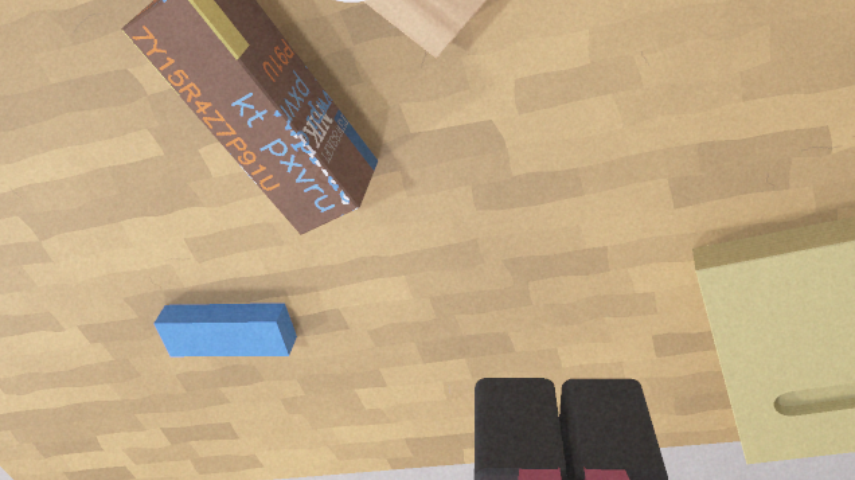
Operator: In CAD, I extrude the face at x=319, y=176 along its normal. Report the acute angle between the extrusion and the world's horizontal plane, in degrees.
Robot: 90
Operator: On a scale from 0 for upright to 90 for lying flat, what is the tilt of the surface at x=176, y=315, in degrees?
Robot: 0
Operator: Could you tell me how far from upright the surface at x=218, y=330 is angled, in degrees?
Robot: 89
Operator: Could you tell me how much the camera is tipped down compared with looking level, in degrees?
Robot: 51
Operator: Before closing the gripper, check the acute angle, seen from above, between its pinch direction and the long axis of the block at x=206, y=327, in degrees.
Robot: 8
